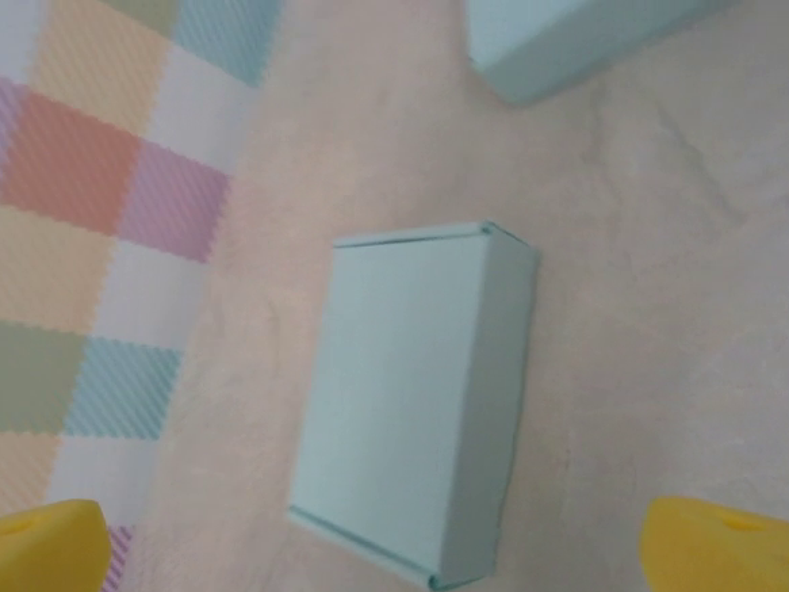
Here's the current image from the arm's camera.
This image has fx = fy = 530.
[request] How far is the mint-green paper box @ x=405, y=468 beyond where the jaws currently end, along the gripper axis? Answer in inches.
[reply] Still 4.4 inches.
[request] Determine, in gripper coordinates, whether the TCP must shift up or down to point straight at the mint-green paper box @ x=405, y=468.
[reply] It's down.
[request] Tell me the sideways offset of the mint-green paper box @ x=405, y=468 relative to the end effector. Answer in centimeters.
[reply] Just about 1.5 centimeters to the right.
